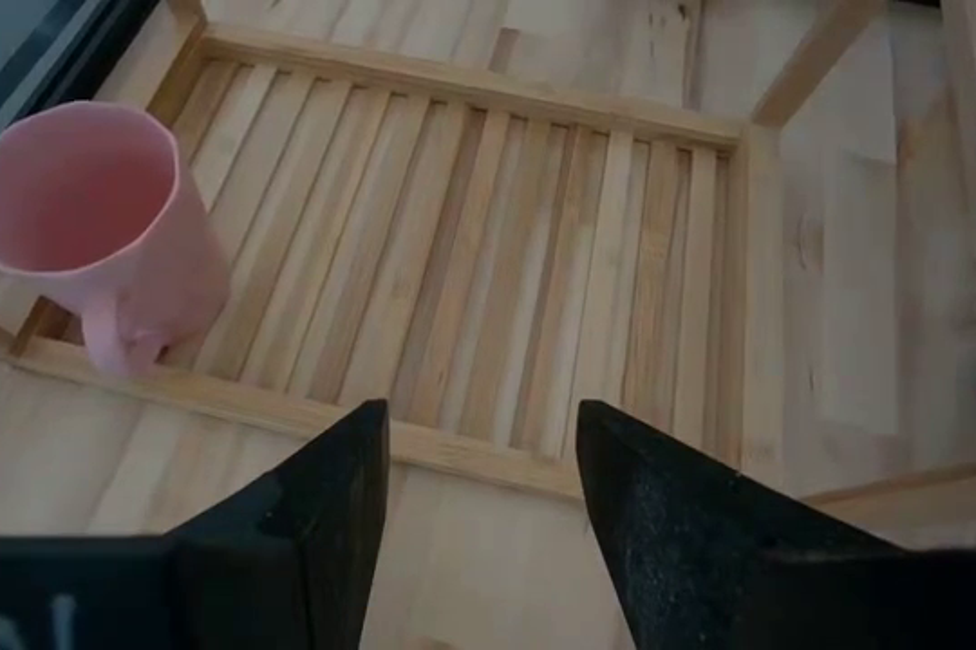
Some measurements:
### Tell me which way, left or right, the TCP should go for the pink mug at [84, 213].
Left

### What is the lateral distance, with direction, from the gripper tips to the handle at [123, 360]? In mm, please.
144 mm to the left

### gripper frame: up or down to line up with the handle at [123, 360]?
Down

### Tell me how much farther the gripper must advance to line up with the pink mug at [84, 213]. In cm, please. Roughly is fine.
19 cm

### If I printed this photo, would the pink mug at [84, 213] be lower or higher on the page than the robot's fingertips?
Higher

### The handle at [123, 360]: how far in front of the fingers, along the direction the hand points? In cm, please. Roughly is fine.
13 cm

